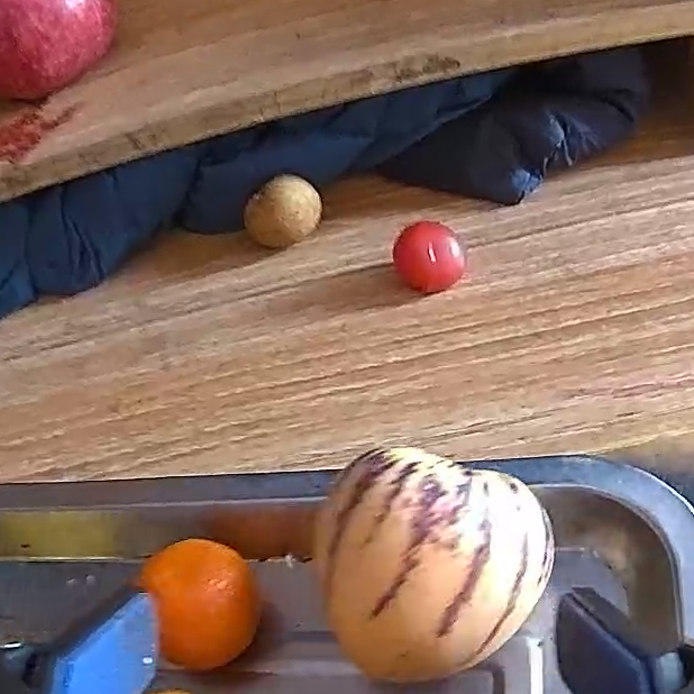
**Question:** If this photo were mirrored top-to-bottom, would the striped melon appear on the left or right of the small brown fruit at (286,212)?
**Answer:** Right

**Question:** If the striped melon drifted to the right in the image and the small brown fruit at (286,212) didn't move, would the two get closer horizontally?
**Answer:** No

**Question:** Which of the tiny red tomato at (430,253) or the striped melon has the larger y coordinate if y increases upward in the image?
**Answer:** The tiny red tomato

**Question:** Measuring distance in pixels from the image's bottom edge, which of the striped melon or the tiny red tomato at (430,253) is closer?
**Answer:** The striped melon

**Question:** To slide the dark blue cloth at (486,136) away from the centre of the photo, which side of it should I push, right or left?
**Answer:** Left

